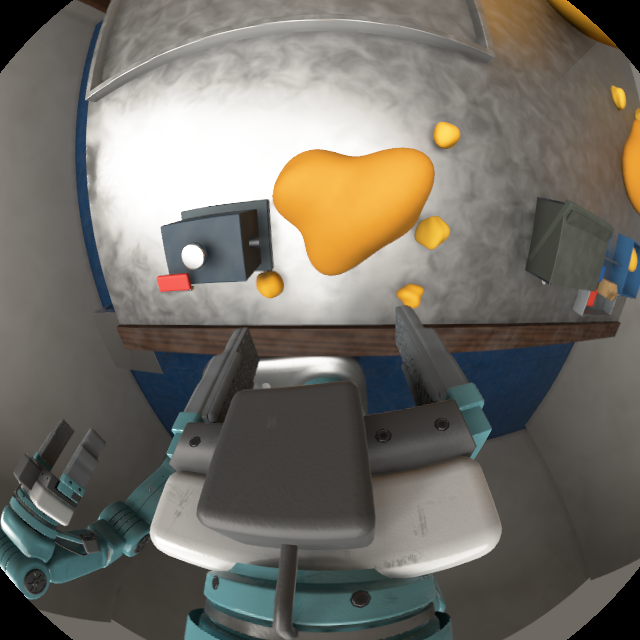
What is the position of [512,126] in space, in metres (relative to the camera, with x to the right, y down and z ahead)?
(0.439, -0.441, 0.301)

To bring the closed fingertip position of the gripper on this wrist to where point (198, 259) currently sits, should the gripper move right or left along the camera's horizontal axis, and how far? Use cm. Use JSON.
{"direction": "left", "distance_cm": 18.5}

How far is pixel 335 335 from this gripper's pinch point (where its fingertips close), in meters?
0.398

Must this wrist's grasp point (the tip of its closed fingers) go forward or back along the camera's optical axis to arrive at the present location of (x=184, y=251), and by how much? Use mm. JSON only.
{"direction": "forward", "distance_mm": 164}

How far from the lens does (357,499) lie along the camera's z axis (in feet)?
0.099

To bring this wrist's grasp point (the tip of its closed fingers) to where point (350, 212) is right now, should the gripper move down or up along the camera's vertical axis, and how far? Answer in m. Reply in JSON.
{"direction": "up", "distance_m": 0.154}

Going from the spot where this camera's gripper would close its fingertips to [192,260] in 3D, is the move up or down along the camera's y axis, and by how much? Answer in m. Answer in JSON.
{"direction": "up", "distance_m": 0.101}

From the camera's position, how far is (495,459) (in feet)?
6.410

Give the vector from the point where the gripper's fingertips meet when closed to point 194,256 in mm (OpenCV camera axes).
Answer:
(-191, -106, 168)

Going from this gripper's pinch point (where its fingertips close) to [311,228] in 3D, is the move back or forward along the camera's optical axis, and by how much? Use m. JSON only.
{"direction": "forward", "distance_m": 0.214}

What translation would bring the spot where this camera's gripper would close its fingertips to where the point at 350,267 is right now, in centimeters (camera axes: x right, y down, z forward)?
(5.1, -10.1, 25.6)

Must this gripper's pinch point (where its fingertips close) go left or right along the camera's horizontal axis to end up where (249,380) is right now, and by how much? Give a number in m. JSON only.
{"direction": "left", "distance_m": 0.045}

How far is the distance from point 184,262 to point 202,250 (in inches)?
1.51

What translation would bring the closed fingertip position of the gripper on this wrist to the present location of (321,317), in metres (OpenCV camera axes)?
(0.001, -0.016, 0.396)

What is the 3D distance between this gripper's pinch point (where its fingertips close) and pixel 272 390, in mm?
103

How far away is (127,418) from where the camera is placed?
62.19 inches

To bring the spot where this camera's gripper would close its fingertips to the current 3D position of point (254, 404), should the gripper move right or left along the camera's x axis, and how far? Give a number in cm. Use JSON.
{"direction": "left", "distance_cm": 1.7}

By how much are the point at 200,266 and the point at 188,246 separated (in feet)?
0.121

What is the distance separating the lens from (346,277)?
506 mm

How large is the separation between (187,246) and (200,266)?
3.8 cm
